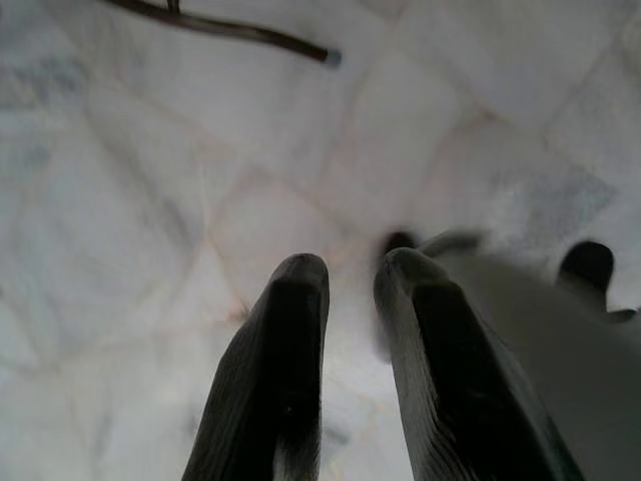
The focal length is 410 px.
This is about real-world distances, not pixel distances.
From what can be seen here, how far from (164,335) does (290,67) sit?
1.619 ft

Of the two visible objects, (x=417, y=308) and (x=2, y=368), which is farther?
(x=2, y=368)

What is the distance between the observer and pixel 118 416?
727 mm

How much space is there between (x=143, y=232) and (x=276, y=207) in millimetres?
236

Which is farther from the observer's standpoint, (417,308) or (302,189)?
(302,189)

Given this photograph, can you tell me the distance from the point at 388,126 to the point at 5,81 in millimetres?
696

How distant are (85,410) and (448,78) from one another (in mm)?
848

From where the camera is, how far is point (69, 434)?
2.461 feet

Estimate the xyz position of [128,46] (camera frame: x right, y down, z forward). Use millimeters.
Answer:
(-325, -322, 675)

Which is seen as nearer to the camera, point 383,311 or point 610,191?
point 383,311

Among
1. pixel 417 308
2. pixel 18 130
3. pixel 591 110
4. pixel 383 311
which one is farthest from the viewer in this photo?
pixel 18 130

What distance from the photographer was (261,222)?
0.664 metres

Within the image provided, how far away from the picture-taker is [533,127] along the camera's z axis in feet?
2.001

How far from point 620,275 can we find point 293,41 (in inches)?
23.63

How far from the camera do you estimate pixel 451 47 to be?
0.611m

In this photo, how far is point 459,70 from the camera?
2.010 feet

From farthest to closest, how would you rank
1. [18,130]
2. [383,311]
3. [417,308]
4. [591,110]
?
[18,130] > [591,110] > [383,311] > [417,308]

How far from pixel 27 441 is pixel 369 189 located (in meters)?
0.796

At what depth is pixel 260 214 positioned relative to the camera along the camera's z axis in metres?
0.663

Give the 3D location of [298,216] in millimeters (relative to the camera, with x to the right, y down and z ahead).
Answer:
(-39, -35, 656)

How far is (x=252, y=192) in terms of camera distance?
661 mm

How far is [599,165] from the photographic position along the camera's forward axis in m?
0.604

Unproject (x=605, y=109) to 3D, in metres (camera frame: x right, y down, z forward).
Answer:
(0.420, -0.192, 0.598)
